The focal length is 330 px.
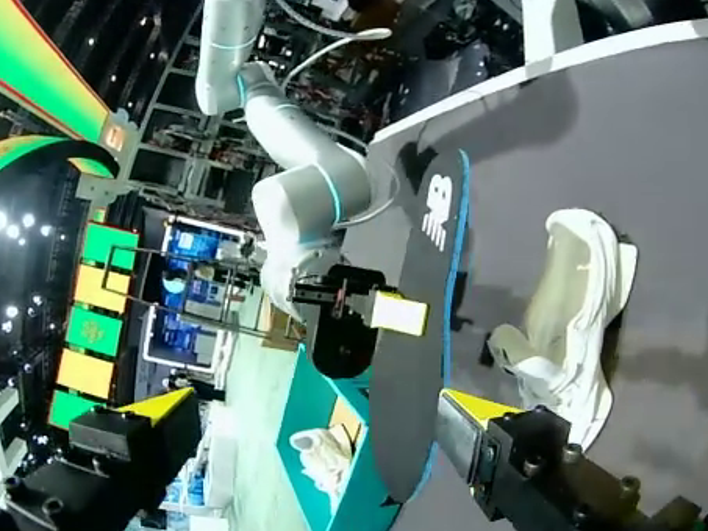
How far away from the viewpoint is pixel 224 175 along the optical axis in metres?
2.162

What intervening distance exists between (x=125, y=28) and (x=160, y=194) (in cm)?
508.5

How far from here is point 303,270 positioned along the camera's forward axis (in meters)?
0.379

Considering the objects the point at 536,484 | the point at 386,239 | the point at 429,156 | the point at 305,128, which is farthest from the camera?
the point at 386,239

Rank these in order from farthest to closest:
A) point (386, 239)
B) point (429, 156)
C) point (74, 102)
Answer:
point (74, 102) > point (386, 239) > point (429, 156)

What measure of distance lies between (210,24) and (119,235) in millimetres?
6467

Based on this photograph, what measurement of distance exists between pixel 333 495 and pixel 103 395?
688.1 centimetres

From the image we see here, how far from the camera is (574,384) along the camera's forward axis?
0.805 ft

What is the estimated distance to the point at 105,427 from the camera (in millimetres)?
55

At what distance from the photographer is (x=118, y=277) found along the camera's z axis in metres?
2.164

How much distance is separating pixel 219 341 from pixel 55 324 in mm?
3635

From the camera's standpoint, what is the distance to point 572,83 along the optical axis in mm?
375

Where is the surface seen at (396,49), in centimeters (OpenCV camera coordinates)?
(45.3, -215.9, 277.9)

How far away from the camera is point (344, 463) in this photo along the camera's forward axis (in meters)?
0.580

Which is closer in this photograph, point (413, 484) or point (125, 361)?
point (413, 484)

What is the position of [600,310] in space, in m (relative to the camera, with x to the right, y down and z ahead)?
(0.229, 0.038, 0.242)

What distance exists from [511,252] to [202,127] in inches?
85.81

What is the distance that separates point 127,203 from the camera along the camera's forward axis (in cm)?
526.0

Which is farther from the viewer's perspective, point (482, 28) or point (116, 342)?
point (116, 342)

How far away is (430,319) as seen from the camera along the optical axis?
0.210m

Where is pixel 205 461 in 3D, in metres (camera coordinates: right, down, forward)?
(-2.349, 3.155, 4.253)

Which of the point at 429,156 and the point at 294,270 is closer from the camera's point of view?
the point at 294,270

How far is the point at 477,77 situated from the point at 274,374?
3721 mm
